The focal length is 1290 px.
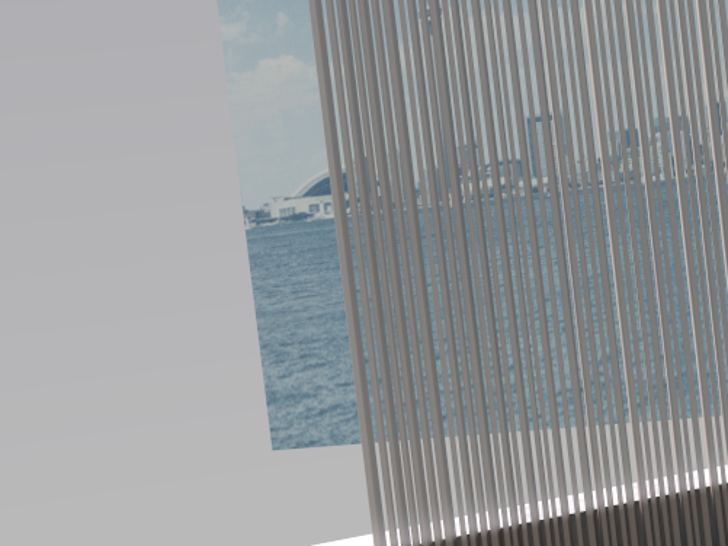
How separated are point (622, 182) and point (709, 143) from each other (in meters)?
2.31

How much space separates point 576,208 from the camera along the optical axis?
10.5ft

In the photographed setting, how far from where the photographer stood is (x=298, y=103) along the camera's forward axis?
33854 mm

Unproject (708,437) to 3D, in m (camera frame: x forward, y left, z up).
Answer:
(3.30, -0.88, -0.42)

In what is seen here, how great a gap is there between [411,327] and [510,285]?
0.28 m

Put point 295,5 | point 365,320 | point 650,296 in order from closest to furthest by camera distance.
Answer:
point 365,320, point 650,296, point 295,5

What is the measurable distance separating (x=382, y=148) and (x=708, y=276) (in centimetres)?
93

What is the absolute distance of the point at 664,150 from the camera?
10.7ft

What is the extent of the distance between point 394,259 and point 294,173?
31142mm

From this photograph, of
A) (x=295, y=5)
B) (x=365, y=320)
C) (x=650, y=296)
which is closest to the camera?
(x=365, y=320)

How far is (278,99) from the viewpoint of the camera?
33993mm

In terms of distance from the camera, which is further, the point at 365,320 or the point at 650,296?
the point at 650,296

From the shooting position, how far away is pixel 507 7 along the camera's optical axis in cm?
313

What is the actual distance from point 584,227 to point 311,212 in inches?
281

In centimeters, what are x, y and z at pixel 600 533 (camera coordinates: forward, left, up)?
(326, -60, -66)

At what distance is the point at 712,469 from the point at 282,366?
31409mm

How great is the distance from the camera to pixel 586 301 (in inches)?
126

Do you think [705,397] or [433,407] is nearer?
[433,407]

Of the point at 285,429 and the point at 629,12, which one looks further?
the point at 285,429

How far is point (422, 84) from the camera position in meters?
3.07

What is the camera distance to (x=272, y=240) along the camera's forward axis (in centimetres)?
3431

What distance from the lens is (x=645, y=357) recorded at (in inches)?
128

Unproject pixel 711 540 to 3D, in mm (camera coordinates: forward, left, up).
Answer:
(3297, -891, -688)
